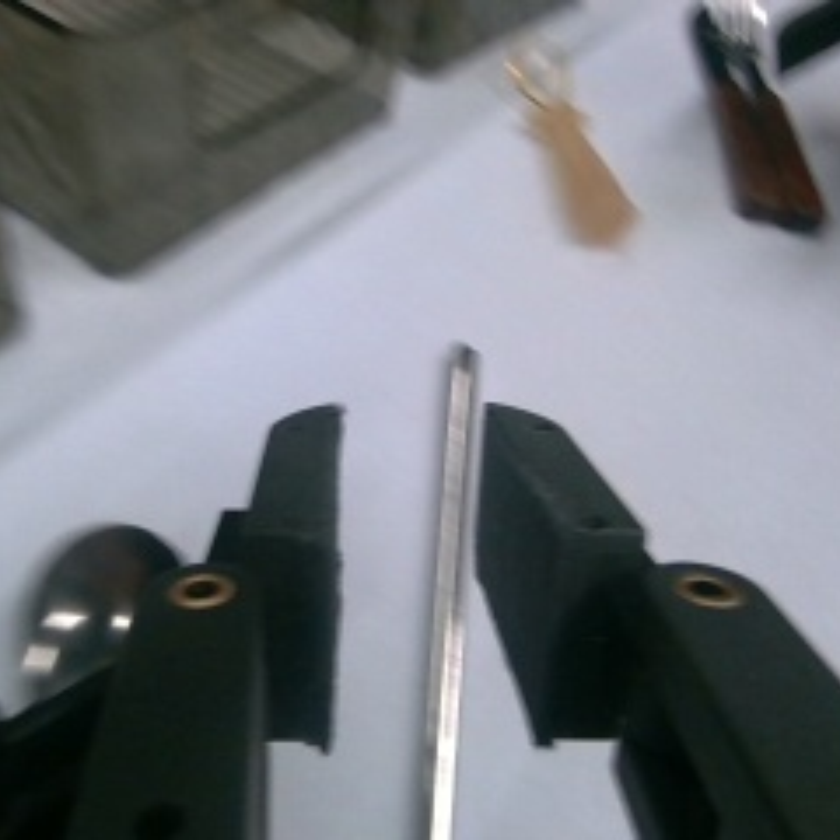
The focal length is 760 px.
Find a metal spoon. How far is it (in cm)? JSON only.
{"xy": [110, 565], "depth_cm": 15.9}
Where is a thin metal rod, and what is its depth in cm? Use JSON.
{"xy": [449, 603], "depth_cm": 18.4}
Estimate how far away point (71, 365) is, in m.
0.212
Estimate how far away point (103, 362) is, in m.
0.215
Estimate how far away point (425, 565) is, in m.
0.190
